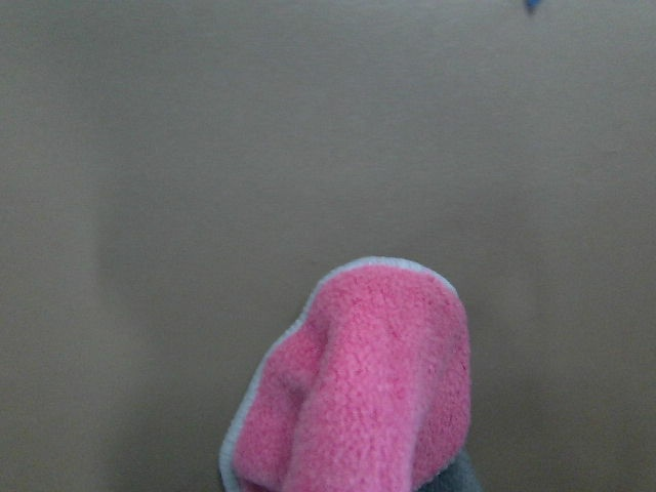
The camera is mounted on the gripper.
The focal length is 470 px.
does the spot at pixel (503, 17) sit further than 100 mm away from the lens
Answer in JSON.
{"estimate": true}
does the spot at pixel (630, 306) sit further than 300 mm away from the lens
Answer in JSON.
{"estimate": false}
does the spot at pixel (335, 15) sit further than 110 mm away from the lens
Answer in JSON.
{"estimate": true}
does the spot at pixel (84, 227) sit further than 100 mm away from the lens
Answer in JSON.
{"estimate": true}
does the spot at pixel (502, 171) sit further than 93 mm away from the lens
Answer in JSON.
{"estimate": true}
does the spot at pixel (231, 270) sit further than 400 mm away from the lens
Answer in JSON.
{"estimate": false}
